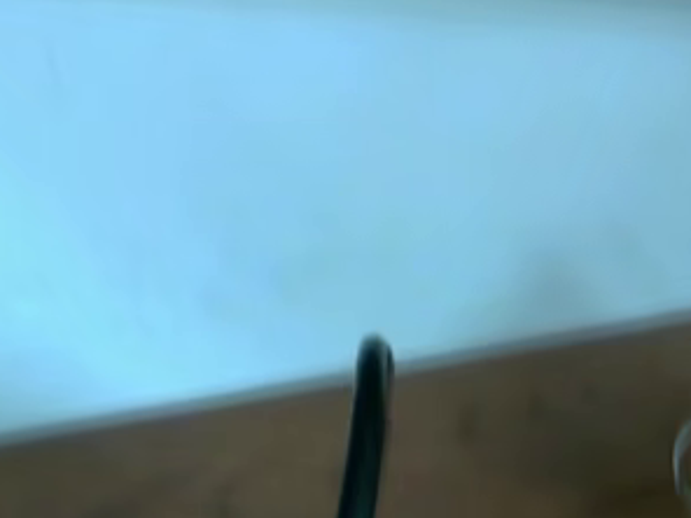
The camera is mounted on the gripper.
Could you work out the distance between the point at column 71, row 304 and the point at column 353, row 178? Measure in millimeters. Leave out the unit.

218

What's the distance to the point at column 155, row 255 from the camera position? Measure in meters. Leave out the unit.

0.526

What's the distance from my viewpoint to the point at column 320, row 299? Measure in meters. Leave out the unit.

0.628

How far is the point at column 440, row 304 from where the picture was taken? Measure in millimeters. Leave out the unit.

700

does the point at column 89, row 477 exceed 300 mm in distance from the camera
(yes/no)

yes

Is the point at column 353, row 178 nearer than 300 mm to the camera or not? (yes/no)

no

